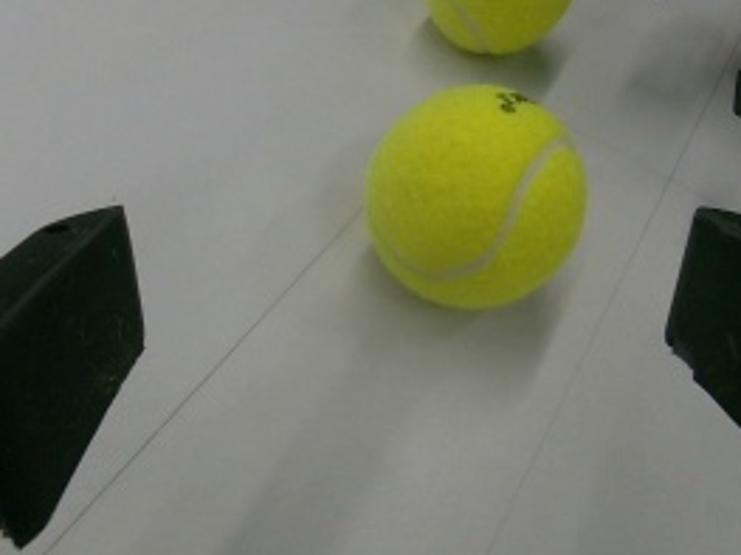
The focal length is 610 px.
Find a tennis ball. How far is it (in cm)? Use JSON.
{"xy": [477, 173], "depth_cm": 15.6}
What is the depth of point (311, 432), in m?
0.172
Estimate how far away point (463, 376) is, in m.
0.189
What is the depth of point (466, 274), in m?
0.167
